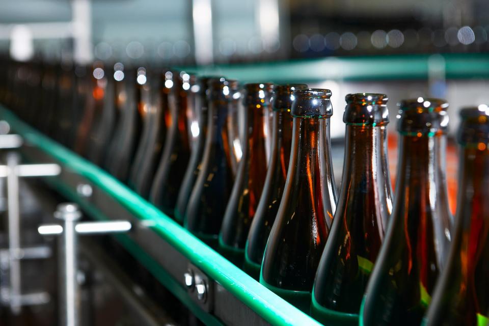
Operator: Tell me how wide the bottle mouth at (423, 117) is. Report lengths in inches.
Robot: About 1.1 in across.
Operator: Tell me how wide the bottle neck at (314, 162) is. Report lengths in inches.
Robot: About 1.2 in across.
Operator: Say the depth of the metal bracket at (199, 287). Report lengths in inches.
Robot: Its depth is about 29.3 in.
